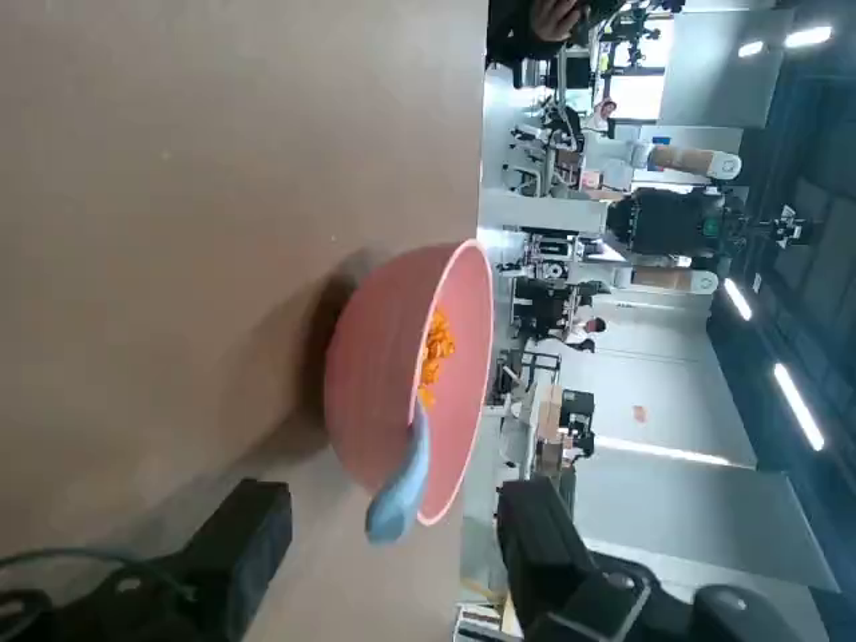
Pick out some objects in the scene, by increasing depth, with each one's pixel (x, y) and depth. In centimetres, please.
- blue spoon: [392, 511]; 14.2 cm
- pink bowl: [373, 356]; 19.6 cm
- orange food piece: [439, 345]; 28.9 cm
- cardboard box: [550, 407]; 250.4 cm

